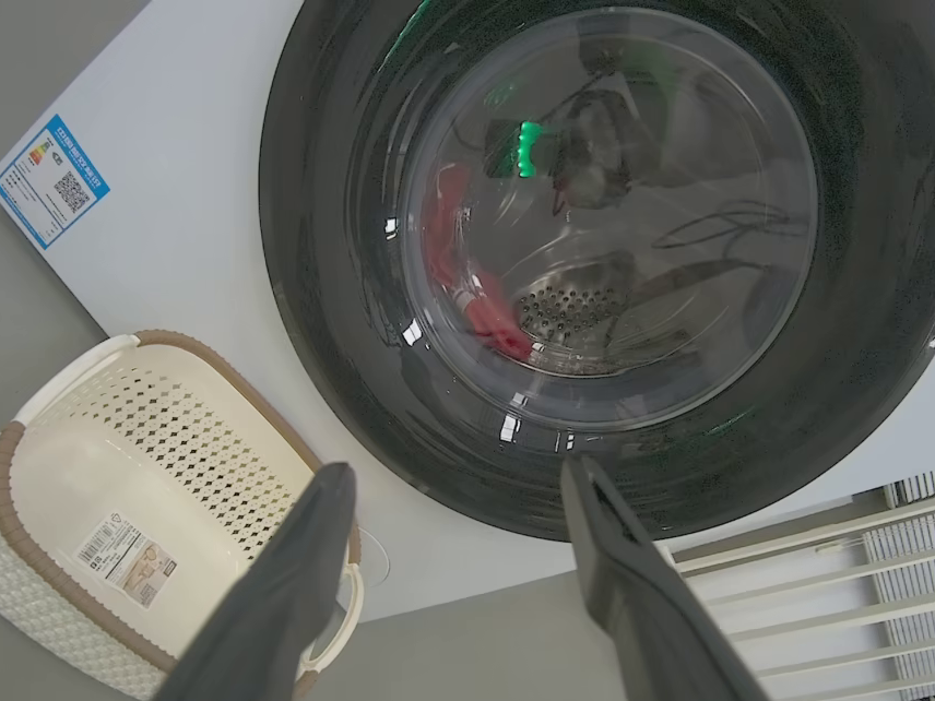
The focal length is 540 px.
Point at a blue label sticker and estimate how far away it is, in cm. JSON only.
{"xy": [50, 183], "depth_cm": 40.2}
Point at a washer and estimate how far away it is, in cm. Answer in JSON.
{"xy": [672, 236], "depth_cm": 39.5}
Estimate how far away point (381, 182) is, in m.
0.357
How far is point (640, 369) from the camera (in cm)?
44.4
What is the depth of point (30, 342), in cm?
42.3
